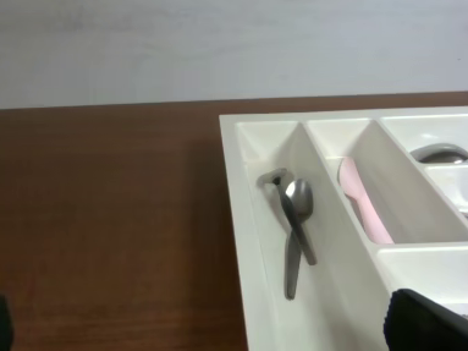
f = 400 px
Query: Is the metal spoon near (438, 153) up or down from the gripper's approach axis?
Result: Down
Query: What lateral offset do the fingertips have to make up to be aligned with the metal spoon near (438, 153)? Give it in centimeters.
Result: Right 26.7 cm
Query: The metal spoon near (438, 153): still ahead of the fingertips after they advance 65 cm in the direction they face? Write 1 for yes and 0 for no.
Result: 0
